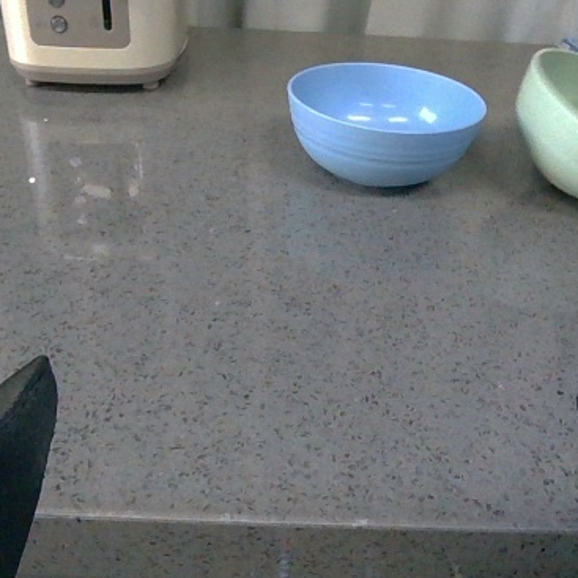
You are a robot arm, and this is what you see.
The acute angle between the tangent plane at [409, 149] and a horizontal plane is 78 degrees.
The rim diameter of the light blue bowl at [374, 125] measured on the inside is 5 in.
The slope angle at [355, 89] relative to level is 72 degrees.
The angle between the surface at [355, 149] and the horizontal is 74 degrees.
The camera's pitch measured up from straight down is 53 degrees.
